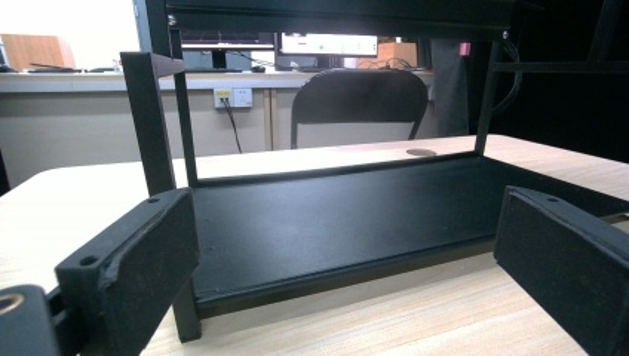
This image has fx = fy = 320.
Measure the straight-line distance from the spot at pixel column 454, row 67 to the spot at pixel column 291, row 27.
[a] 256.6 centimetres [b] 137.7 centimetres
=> b
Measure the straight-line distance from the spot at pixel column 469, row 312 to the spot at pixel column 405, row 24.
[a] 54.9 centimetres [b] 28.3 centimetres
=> b
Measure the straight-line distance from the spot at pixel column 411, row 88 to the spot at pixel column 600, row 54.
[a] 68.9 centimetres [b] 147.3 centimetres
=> a
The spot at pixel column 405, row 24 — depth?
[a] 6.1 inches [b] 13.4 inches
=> b
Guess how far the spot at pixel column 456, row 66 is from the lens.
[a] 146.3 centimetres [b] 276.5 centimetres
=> a
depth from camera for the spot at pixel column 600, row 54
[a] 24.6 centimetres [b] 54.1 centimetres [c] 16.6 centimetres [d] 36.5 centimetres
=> d
